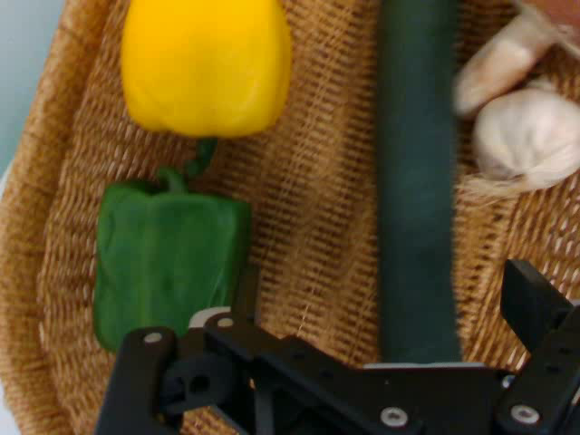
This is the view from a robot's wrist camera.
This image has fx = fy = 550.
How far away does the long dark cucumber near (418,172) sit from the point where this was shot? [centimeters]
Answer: Roughly 24.6 centimeters.
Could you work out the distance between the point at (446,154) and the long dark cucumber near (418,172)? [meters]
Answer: Roughly 0.015 meters.
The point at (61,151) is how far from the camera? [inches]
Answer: Roughly 10.1 inches.
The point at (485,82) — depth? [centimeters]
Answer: Roughly 25.4 centimeters.
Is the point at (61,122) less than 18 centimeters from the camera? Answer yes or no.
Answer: No.
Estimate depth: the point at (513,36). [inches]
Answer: Roughly 9.7 inches.
